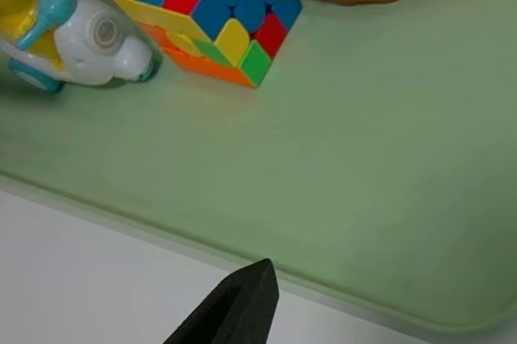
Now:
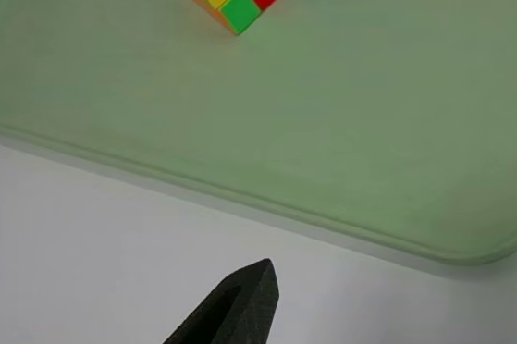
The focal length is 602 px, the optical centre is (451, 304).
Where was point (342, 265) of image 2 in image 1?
[340, 329]
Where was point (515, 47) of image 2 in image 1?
[510, 110]
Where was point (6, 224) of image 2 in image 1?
[9, 276]
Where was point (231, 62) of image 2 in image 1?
[230, 117]
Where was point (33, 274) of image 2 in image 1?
[36, 327]
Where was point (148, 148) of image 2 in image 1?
[148, 203]
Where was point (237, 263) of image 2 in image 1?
hidden
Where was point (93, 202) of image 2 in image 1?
[95, 256]
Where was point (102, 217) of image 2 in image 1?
[103, 272]
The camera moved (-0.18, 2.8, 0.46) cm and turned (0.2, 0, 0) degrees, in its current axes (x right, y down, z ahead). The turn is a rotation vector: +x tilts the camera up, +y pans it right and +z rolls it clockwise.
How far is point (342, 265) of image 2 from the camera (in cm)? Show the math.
Same point in image 1: (340, 329)
Lens distortion: small
Without the rotation = (340, 329) rotated by (-0.2, 0, 0) degrees = (340, 331)
Parallax in y = 331 - 265 = 66 px
Pixels from centre = 331 - 304 = 27 px
Depth = (focal length * move down - pixels from centre * move ahead) / parallax = (602 * 2.8 - 27 * 0.46) / 66 = (1685.6 - 12.42) / 66 = 1673.18 / 66 = 25.4 cm
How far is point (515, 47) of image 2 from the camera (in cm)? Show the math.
Same point in image 1: (510, 110)
Lens distortion: small
Without the rotation = (510, 110) rotated by (-0.2, 0, 0) degrees = (510, 112)
Parallax in y = 112 - 47 = 65 px
Pixels from centre = 112 - 304 = -192 px
Depth = (focal length * move down - pixels from centre * move ahead) / parallax = (602 * 2.8 - (-192) * 0.46) / 65 = (1685.6 - (-88.32)) / 65 = 1773.92 / 65 = 27.3 cm
